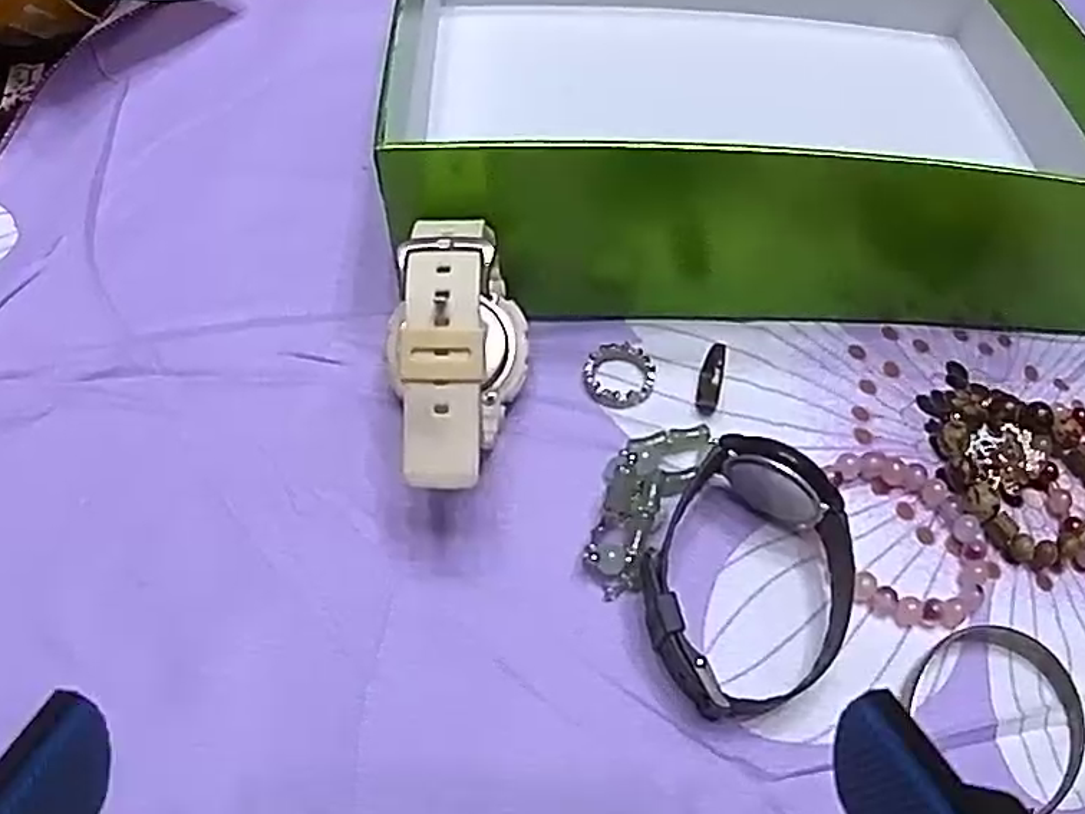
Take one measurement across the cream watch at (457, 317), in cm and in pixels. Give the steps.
True span ≈ 7.0 cm
Edges: (457, 220), (457, 488)
Apparent span = 488 − 220 = 268 px
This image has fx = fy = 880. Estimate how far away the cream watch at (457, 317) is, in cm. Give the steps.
Distance = focal length × true span / apparent span = 880 × 7.0 / 268 = 23.0 cm
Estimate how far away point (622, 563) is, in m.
0.235
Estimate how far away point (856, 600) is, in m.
0.229
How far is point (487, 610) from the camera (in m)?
0.235
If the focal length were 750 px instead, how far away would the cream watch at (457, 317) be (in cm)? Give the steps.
Distance = focal length × true span / apparent span = 750 × 7.0 / 268 = 19.6 cm
